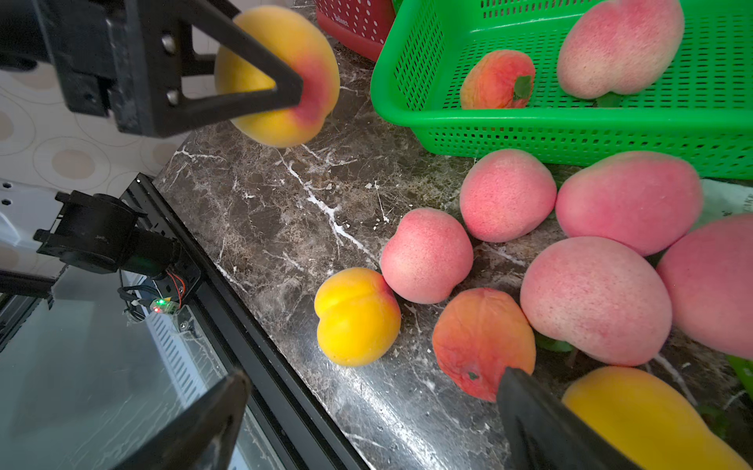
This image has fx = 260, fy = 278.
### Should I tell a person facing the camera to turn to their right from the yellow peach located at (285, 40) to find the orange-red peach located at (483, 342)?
no

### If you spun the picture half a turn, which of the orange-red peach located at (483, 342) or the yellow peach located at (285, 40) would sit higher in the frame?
the orange-red peach

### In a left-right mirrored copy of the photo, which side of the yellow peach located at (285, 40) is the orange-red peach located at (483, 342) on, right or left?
left

